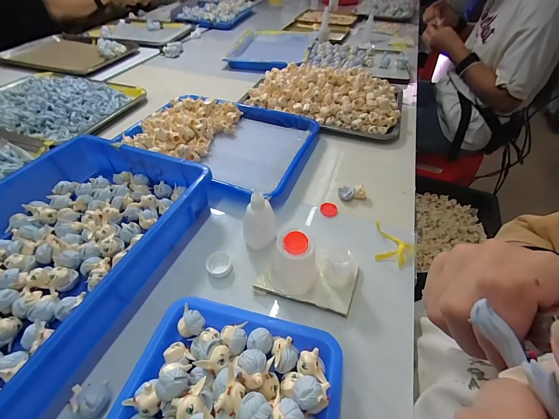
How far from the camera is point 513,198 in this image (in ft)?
5.178

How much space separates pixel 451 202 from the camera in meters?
0.729

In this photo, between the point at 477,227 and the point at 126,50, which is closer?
the point at 477,227

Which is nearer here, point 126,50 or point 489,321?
point 489,321

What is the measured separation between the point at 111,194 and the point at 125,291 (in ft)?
0.590

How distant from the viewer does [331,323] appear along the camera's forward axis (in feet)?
0.906

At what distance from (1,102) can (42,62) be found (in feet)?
1.006

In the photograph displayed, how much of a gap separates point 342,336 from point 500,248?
0.180 metres

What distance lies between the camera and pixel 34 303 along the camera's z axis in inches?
10.37

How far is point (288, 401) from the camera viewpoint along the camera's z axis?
194 millimetres

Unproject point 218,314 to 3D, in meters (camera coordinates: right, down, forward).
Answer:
(-0.062, 0.106, 0.261)

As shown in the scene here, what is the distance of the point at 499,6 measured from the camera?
742 mm

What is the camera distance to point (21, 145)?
18.04 inches

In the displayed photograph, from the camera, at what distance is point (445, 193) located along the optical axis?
0.741 meters

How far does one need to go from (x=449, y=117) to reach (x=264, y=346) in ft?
3.115

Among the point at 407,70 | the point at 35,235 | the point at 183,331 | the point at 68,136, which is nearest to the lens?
the point at 183,331

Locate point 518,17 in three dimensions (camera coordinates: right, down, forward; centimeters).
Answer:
(59.8, -48.0, 64.7)

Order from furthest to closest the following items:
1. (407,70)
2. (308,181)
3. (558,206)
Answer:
1. (558,206)
2. (407,70)
3. (308,181)

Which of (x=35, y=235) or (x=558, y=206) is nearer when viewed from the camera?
(x=35, y=235)

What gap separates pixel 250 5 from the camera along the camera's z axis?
43.65 inches

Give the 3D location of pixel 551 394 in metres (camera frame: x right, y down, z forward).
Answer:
(0.083, 0.057, 0.079)

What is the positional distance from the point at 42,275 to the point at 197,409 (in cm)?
23.5

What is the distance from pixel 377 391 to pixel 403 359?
0.041 metres
